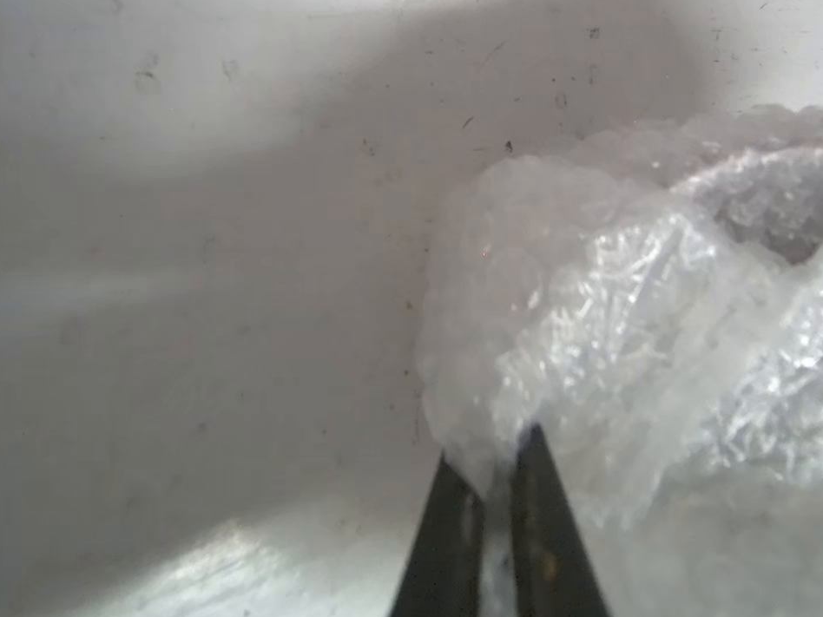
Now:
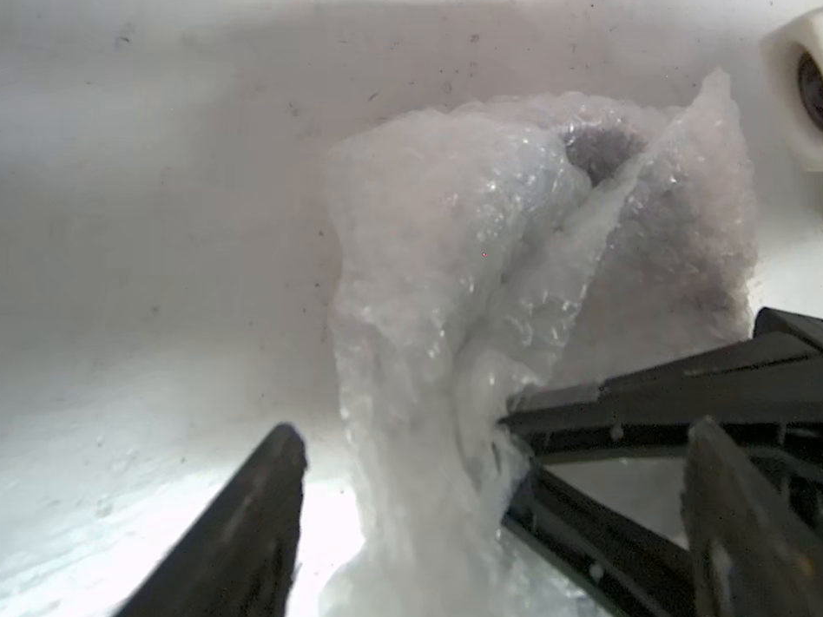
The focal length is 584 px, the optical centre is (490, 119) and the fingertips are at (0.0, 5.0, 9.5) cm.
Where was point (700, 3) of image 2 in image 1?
out of view
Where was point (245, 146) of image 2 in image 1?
[308, 204]
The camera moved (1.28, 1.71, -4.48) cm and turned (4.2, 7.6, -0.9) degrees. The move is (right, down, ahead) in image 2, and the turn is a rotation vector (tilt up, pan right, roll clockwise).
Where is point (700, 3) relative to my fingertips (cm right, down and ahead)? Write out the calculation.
Same point in image 1: out of view, so can't triangulate
Depth ≈ 30.4 cm
Right of the camera ≈ 10.9 cm
Down from the camera ≈ -5.6 cm
From the fingertips = (right, down, depth) - fingertips = (10.9, -5.6, 30.4) - (0.0, 5.0, 9.5) = (10.9, -10.6, 20.9) cm
Would the fingertips close on that exact spot? no
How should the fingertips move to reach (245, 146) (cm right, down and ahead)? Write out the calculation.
Same point in image 1: (308, 204)
Lens distortion: small
With the camera's turn undone = (308, 204) rotated by (-4.2, -7.6, 0.9) degrees = (214, 250)
Parallax in y = 250 - 146 = 104 px
Pixels from centre = 250 - 119 = 131 px
Depth = (focal length × move down - pixels from centre × move ahead) / parallax = (584 × 1.71 - 131 × (-4.48)) / 104 = (998.64 - (-586.88)) / 104 = 1585.52 / 104 = 15.2 cm
Right of the camera = (x - centre x) × depth / focal length = (245 - 490) × 15.2 / 584 = -6.4 cm
Down from the camera = (y - centre y) × depth / focal length = (146 - 119) × 15.2 / 584 = 0.7 cm
From the fingertips = (right, down, depth) - fingertips = (-6.4, 0.7, 15.2) - (0.0, 5.0, 9.5) = (-6.4, -4.3, 5.7) cm
Would the fingertips close on that exact spot? no
